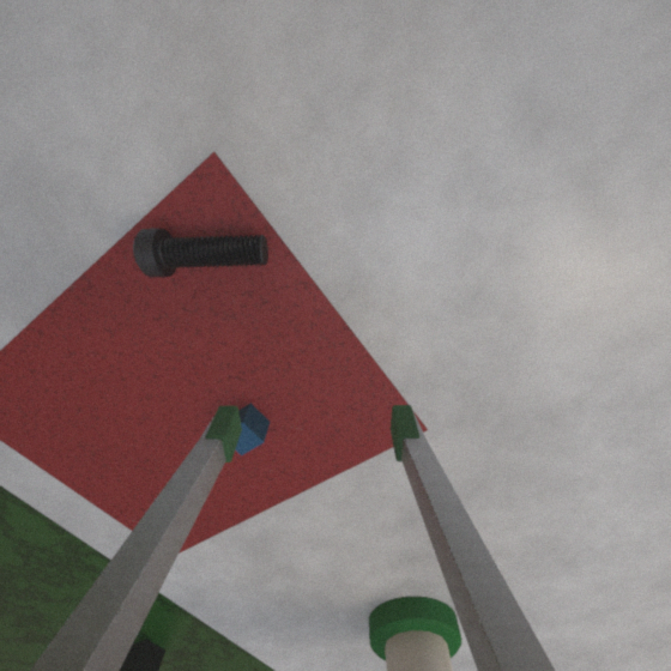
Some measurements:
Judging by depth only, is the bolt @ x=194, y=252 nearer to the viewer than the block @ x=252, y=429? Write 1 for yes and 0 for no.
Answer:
1
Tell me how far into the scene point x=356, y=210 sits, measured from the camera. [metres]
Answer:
0.182 m
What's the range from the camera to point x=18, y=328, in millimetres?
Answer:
219 mm
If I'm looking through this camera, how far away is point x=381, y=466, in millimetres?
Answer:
262 mm
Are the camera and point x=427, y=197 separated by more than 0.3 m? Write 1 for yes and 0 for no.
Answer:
0
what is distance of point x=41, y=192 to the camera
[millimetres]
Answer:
182 mm
